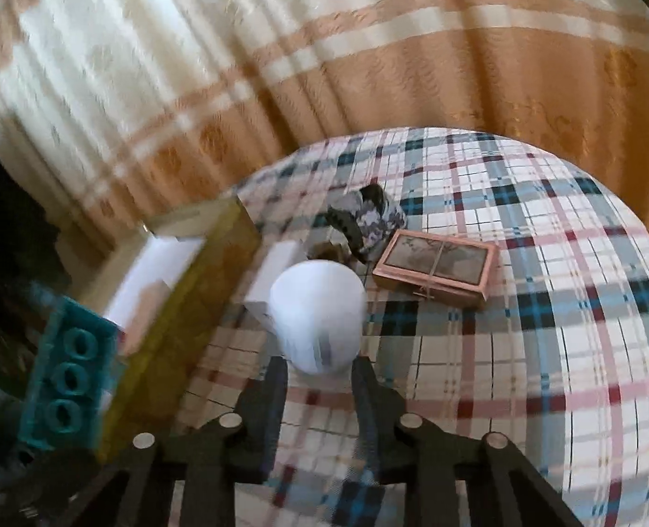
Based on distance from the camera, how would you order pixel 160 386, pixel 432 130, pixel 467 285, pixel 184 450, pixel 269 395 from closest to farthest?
pixel 184 450
pixel 269 395
pixel 467 285
pixel 160 386
pixel 432 130

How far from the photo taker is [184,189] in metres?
0.641

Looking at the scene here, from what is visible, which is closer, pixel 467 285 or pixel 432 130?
pixel 467 285

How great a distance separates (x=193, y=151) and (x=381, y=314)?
497mm

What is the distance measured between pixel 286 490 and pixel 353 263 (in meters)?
0.158

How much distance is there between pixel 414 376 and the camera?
0.450 ft

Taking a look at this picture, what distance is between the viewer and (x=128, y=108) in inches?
18.81

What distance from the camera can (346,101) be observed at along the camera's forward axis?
37.3 cm

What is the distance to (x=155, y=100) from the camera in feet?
1.673

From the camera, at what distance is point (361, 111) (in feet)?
1.237

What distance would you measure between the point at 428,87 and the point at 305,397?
378 mm

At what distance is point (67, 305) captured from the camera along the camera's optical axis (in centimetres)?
8.3

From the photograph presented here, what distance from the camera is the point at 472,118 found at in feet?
1.036

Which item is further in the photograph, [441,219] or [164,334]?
[441,219]

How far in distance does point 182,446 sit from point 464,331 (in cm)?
14.2

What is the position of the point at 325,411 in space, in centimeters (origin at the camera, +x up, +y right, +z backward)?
(-7.9, 0.1, -14.1)

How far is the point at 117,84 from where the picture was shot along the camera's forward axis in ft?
1.425

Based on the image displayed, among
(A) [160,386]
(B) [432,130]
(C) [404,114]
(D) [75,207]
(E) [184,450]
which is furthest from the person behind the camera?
(D) [75,207]

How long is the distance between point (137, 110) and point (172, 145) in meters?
0.133

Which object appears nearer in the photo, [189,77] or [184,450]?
[184,450]

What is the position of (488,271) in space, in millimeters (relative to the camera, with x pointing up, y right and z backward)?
(-2, 92, -144)

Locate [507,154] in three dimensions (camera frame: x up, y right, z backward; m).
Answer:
(0.108, 0.174, -0.223)

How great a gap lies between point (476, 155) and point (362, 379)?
9.68 inches
